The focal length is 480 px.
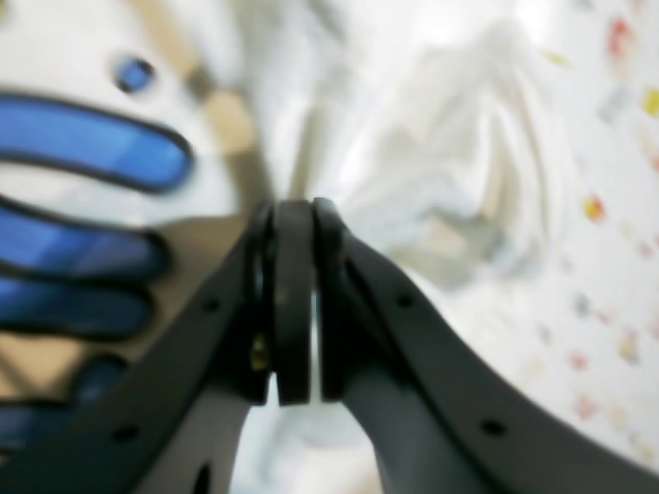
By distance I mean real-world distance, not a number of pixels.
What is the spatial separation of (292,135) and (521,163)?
8.1cm

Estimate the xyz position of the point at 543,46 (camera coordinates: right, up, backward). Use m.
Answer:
(0.068, 0.064, -0.155)

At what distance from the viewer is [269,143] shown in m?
0.13

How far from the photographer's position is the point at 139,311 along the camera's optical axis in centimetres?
12.7

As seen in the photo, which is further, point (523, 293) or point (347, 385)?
point (523, 293)

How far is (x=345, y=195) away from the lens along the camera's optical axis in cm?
14.1

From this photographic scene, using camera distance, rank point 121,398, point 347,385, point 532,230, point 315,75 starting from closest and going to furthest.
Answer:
point 121,398
point 347,385
point 315,75
point 532,230

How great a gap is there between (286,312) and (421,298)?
0.078 ft

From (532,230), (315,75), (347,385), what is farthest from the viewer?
(532,230)

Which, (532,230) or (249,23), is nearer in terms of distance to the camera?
(249,23)

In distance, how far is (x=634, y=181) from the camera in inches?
7.34

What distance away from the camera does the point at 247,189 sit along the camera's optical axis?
130 millimetres

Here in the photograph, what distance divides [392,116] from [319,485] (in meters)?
0.13

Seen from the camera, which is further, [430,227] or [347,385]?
[430,227]

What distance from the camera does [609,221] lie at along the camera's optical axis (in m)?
0.19

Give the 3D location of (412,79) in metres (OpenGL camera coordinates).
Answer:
(0.024, 0.049, -0.140)

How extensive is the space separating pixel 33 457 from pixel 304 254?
0.06m

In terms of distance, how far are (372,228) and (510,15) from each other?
77 mm

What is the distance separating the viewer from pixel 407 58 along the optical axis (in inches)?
5.44

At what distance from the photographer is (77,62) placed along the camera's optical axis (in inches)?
4.24

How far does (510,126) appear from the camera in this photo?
0.518 feet

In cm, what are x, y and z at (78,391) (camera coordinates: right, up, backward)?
(-6.8, -3.9, -12.6)

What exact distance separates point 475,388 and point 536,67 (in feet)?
0.42
